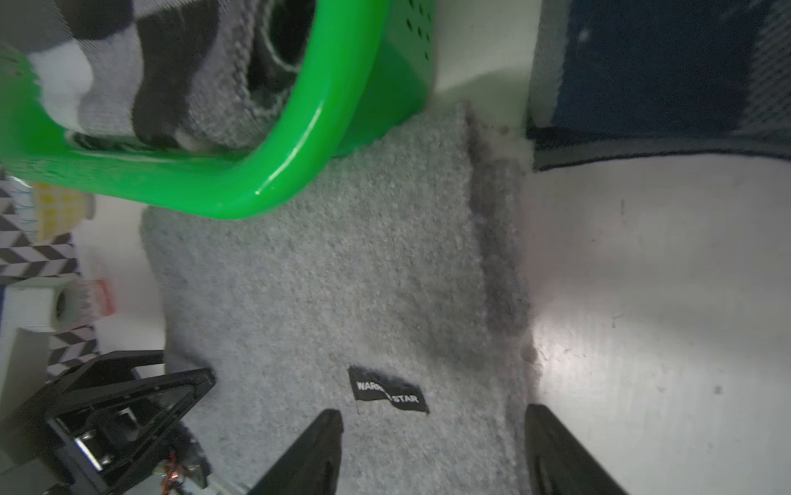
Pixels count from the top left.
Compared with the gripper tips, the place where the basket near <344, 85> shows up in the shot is higher.
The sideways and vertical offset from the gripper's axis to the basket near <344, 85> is 0.018 meters to the left and 0.091 meters up.
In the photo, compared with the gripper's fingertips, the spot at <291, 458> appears lower.
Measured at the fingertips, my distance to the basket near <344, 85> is 0.093 meters.
